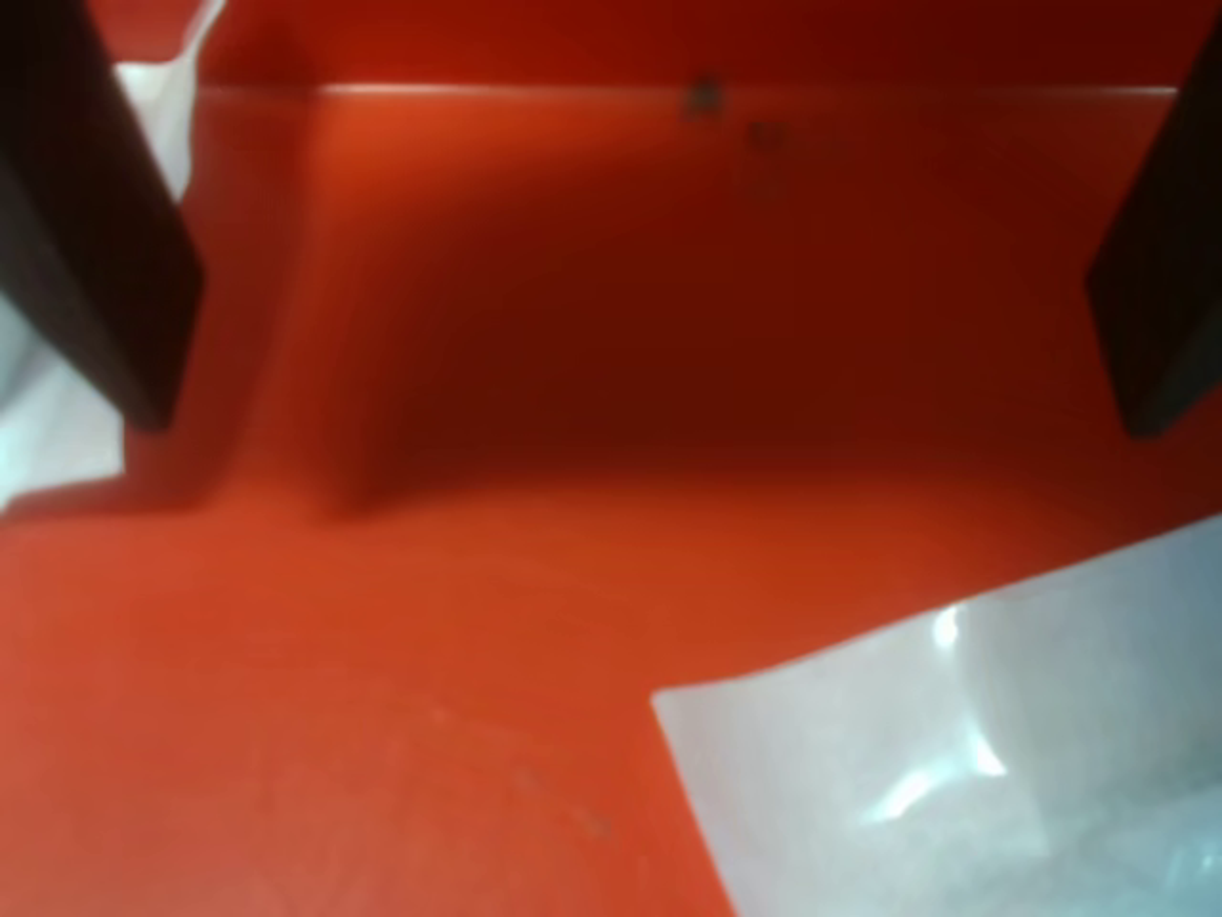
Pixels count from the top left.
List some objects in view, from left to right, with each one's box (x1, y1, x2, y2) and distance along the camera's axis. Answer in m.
white plastic bag: [0, 0, 225, 510]; 0.123 m
white plastic bag: [655, 518, 1222, 917]; 0.100 m

